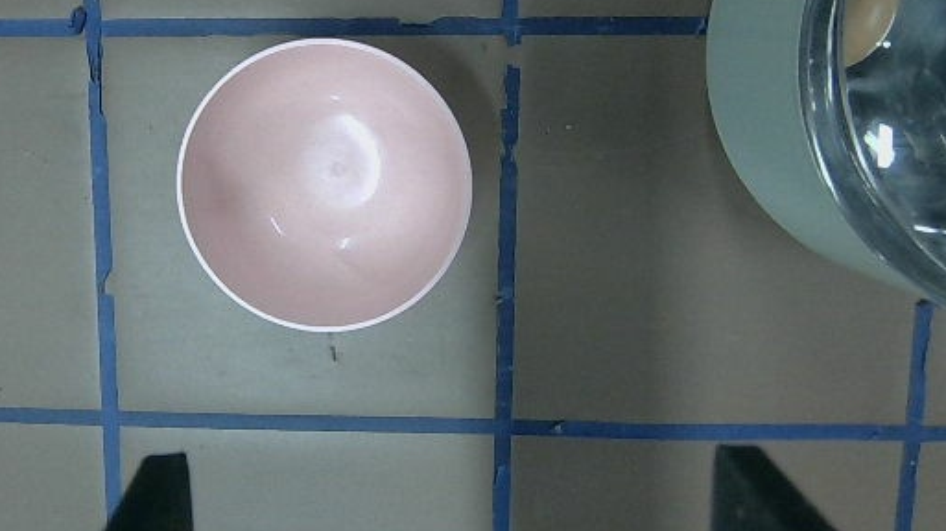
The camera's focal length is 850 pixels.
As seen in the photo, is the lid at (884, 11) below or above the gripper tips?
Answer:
Above.
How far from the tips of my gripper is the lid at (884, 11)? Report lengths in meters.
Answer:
0.348 m.
